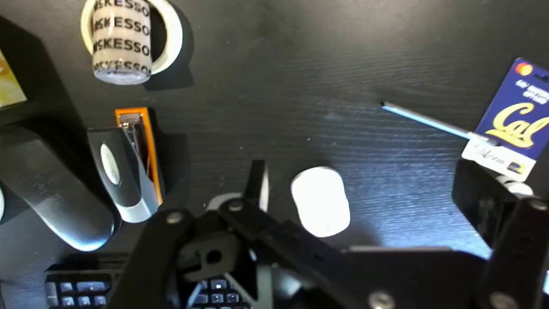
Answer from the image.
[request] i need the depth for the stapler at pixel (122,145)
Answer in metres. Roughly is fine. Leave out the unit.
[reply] 0.33
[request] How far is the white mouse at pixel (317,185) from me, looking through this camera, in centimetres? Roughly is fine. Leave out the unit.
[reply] 41
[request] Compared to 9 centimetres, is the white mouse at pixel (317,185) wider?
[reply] No.
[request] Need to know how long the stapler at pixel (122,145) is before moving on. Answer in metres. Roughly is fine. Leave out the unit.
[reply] 0.13
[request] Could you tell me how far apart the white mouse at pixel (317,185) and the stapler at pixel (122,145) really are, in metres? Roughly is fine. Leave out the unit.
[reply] 0.21
